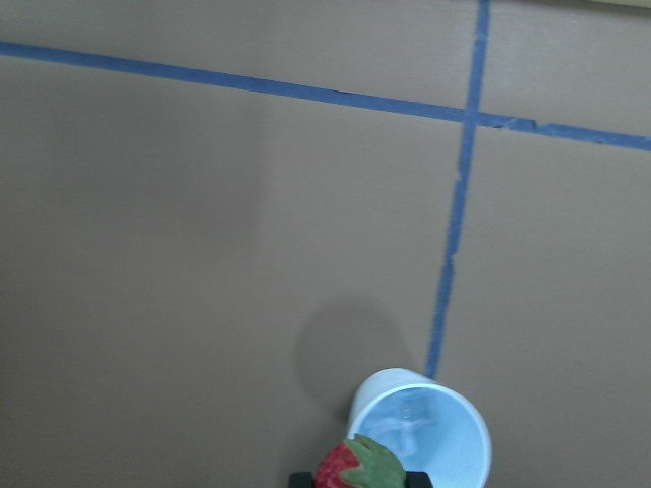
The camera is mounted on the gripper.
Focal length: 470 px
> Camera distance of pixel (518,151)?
About 13.6 in.
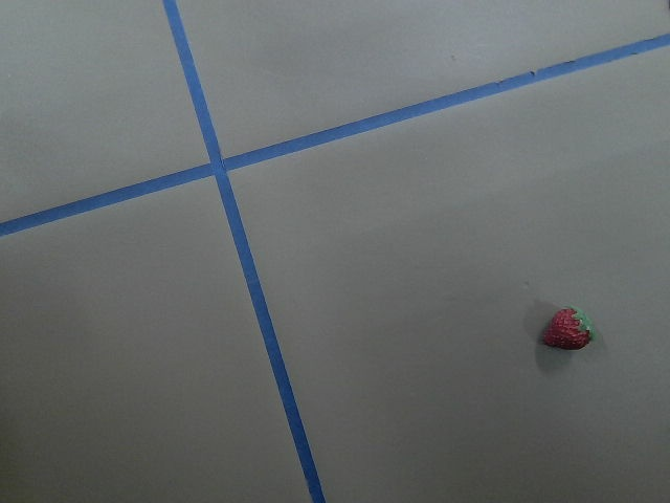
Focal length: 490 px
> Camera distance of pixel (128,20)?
About 15.1 in.
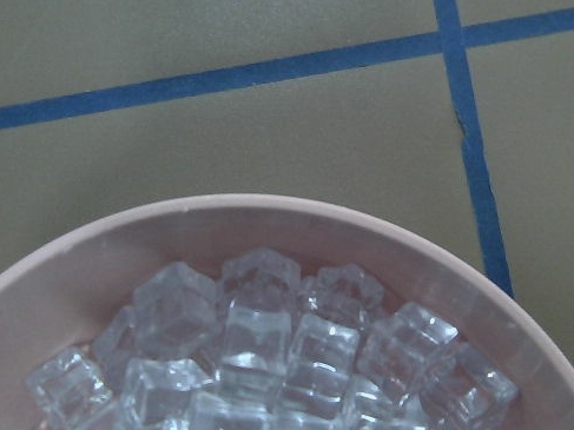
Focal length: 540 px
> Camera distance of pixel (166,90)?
About 9.6 in.
